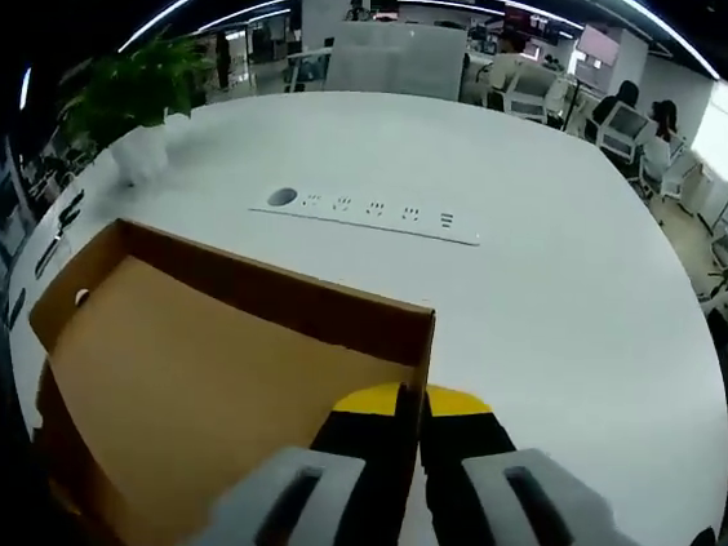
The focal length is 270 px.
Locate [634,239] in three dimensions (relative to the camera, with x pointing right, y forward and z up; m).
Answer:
(0.445, 0.280, 0.053)

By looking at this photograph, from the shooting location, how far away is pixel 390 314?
12.2cm

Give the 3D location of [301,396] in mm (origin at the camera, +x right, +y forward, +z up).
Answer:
(-35, 132, -66)

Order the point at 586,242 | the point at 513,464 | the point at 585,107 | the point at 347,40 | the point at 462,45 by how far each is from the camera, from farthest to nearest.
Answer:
1. the point at 585,107
2. the point at 347,40
3. the point at 462,45
4. the point at 586,242
5. the point at 513,464

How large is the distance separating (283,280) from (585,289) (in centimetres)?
30.2

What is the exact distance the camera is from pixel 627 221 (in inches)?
12.20

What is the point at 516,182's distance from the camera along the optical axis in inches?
14.29

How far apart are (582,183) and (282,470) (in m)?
0.592

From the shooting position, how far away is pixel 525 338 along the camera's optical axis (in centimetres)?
20.3

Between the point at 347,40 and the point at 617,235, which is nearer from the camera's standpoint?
the point at 617,235

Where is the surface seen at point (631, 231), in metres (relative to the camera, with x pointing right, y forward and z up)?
(0.457, 0.292, 0.069)

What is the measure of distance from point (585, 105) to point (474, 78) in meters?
1.499

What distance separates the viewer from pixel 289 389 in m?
0.135

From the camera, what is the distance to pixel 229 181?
0.385 meters

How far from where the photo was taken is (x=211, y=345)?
0.506ft

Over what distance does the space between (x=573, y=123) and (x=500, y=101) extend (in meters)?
1.528

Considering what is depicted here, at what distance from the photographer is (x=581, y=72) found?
5.342 feet

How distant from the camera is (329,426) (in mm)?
76

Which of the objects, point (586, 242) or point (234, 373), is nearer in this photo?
point (234, 373)

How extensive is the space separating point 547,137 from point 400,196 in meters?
0.533

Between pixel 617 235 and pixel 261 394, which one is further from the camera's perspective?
pixel 617 235

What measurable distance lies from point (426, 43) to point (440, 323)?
2.876 ft

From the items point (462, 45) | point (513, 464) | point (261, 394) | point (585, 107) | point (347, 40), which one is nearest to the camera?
point (513, 464)
